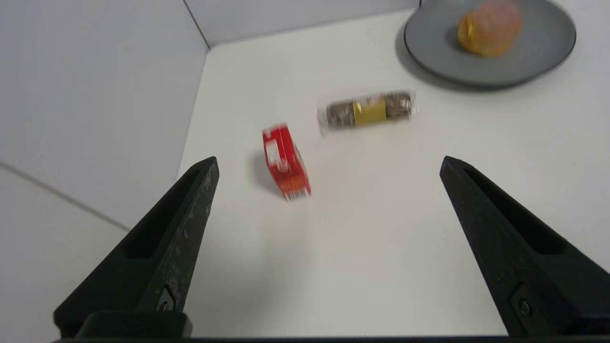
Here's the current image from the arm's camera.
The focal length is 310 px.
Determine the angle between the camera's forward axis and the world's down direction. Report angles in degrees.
33
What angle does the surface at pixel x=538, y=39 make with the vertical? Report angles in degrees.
80
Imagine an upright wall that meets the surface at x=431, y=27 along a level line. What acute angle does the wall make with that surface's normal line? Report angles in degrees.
15
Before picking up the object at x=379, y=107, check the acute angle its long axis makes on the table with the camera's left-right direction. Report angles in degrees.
6
